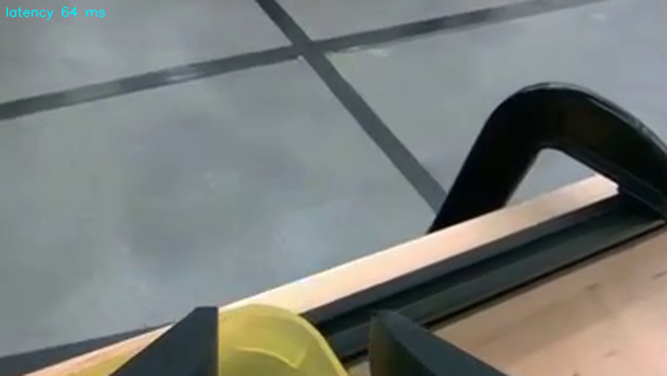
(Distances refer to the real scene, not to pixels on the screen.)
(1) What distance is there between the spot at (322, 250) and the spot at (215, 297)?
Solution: 27 centimetres.
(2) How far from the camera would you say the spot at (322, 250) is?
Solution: 130 centimetres.
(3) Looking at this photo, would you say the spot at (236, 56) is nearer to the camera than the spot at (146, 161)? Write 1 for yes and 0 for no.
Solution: 0
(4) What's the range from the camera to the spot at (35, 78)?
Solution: 156 centimetres.
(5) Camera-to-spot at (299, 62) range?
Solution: 180 centimetres.
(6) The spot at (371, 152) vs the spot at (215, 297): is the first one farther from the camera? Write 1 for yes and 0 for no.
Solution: 1
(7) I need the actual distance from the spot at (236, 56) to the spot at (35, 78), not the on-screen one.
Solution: 58 centimetres.
